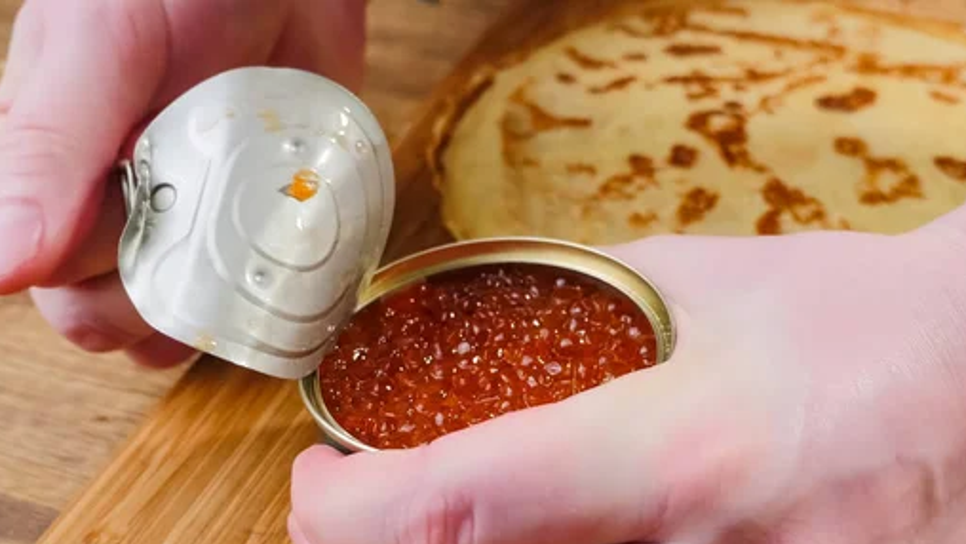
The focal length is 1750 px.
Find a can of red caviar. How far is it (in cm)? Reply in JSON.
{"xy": [318, 288], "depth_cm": 37.2}
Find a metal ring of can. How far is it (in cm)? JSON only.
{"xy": [485, 257], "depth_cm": 40.9}
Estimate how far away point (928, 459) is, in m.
0.363
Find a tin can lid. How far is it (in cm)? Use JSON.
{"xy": [257, 215], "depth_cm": 36.5}
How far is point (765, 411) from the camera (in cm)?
35.0
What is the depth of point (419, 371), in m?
0.378
